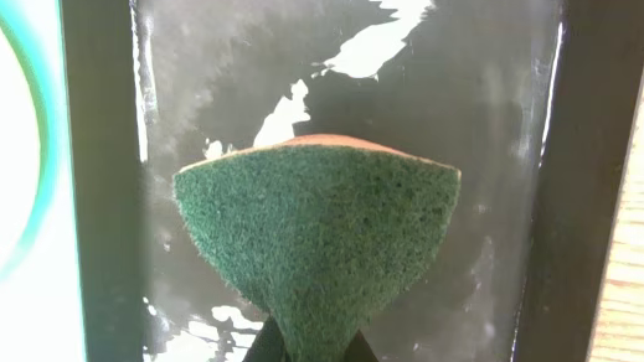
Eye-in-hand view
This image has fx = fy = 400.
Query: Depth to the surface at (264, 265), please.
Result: 7.7 cm, roughly.
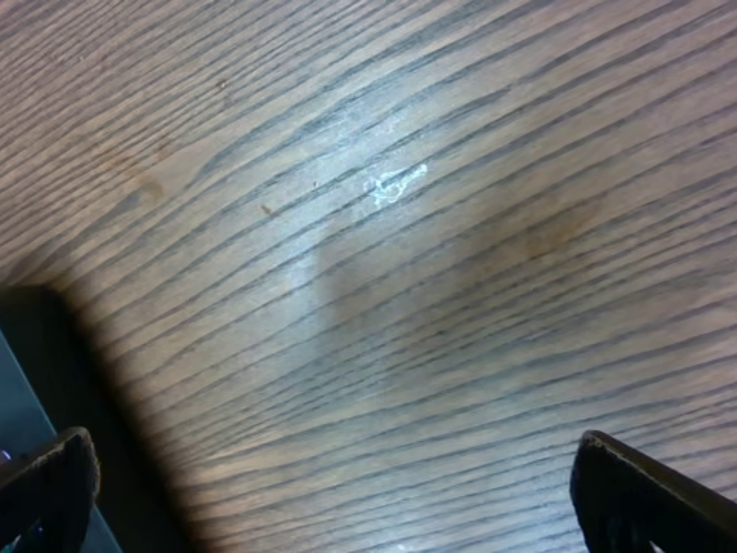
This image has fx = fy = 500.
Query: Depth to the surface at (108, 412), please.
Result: 21.1 cm, roughly.
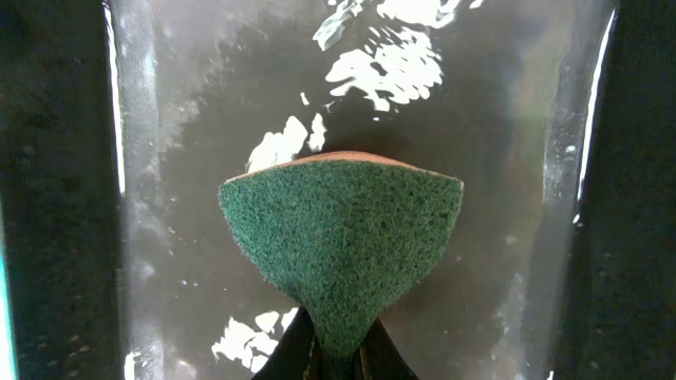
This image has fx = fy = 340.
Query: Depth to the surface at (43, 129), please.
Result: 10.4 cm, roughly.
